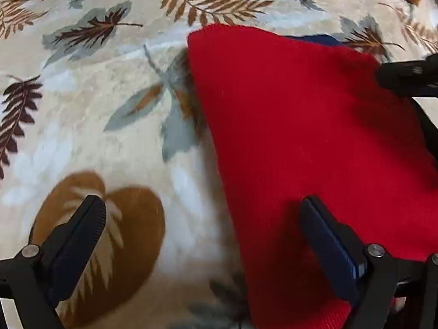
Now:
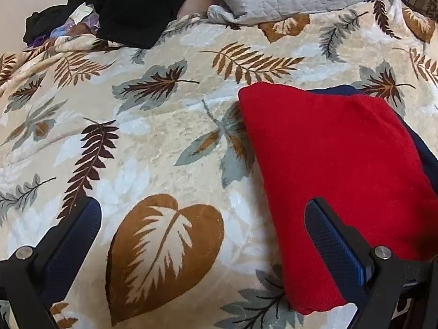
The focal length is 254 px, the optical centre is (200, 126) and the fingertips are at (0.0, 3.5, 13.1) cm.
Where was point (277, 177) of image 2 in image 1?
[237, 150]
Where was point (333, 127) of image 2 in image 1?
[316, 83]
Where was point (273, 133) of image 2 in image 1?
[231, 87]
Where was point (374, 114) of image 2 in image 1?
[367, 72]
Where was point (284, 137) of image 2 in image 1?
[248, 94]
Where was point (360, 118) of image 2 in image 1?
[346, 77]
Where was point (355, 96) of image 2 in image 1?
[338, 48]
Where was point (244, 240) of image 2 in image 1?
[193, 239]
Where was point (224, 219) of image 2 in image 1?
[165, 208]
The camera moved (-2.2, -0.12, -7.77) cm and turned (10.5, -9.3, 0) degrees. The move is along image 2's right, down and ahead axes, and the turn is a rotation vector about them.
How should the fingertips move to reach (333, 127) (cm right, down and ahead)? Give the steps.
Same point in image 1: (316, 83)
Lens distortion: too large to triangulate
Estimated depth: about 24.3 cm
Right of the camera: about 14.2 cm
Down from the camera: about 0.0 cm
From the fingertips = (right, down, depth) - fingertips = (14.2, 0.0, 24.3) - (0.0, 3.5, 13.1) = (14.2, -3.5, 11.2) cm
Would the fingertips close on that exact spot? no
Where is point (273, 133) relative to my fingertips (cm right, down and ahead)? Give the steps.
Same point in image 1: (231, 87)
Lens distortion: small
Corrected for the turn = (231, 87) rotated by (-10.5, 9.3, 0) degrees = (274, 133)
Parallax in x = 274 - 273 = 1 px, too small to triangulate
Estimated depth: about 25.1 cm
Right of the camera: about 7.4 cm
Down from the camera: about 0.6 cm
From the fingertips = (right, down, depth) - fingertips = (7.4, 0.6, 25.1) - (0.0, 3.5, 13.1) = (7.4, -2.9, 12.0) cm
Would the fingertips close on that exact spot? no
